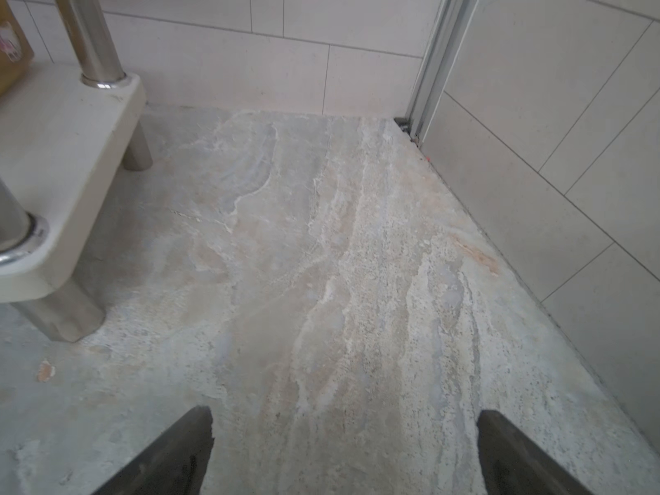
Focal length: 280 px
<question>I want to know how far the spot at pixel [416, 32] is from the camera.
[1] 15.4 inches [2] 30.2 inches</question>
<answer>1</answer>
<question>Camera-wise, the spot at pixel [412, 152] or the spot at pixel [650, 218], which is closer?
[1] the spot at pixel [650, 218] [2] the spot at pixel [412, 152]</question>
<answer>1</answer>
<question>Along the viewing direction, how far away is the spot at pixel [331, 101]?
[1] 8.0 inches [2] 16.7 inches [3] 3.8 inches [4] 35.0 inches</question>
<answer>2</answer>
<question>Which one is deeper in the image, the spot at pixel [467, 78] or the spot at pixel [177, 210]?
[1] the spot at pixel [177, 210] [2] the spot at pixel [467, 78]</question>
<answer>2</answer>
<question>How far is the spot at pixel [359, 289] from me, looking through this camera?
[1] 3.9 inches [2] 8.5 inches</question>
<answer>2</answer>
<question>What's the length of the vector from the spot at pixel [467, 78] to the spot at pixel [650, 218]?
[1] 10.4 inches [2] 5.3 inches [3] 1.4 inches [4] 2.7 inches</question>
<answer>1</answer>
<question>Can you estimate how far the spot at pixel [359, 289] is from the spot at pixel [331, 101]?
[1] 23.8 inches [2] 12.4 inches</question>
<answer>2</answer>
